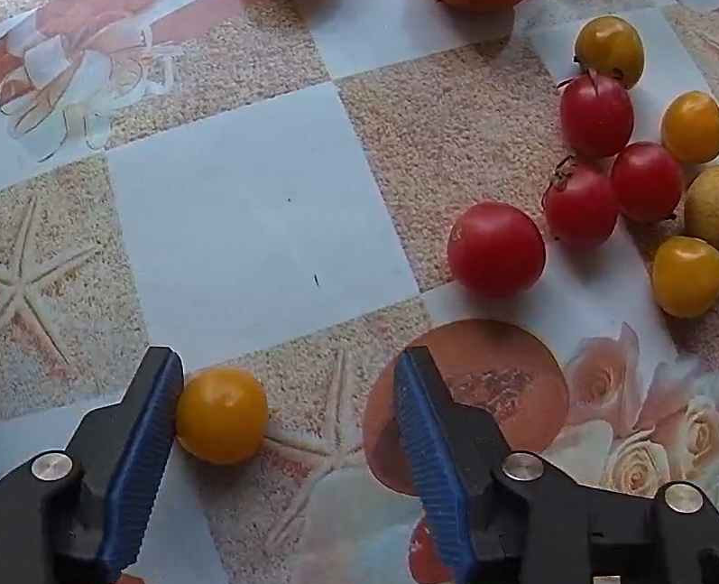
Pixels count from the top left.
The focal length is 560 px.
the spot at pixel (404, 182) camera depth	142 mm.
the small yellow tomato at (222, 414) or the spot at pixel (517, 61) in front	The small yellow tomato at (222, 414).
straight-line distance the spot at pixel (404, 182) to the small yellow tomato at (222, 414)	74 mm.
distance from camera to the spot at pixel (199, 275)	132 mm.
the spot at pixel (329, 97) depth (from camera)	145 mm.
